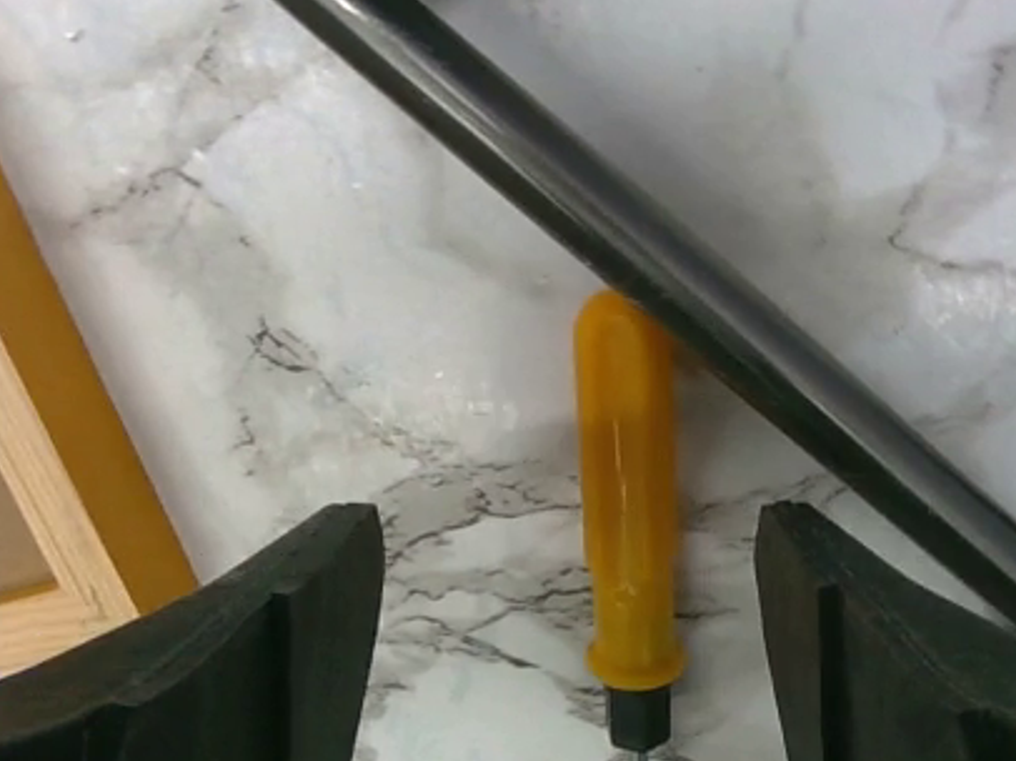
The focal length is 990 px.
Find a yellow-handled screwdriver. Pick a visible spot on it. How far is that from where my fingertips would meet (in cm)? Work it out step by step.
Where the fingertips would meet: pixel (569, 531), depth: about 14.9 cm
Yellow-handled screwdriver: pixel (621, 351), depth: about 16.5 cm
Forward = object depth - fingertip depth = 16.5 - 14.9 = 1.6 cm
Right of the fingertips: about 0.8 cm
Down from the fingertips: about -2.8 cm
Total distance = sqrt(forward^2 + right^2 + down^2) = sqrt(1.6^2 + 0.8^2 + (-2.8)^2) = 3.3 cm
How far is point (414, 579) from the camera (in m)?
0.203
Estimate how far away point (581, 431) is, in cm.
17.5
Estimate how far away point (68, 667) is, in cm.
8.6
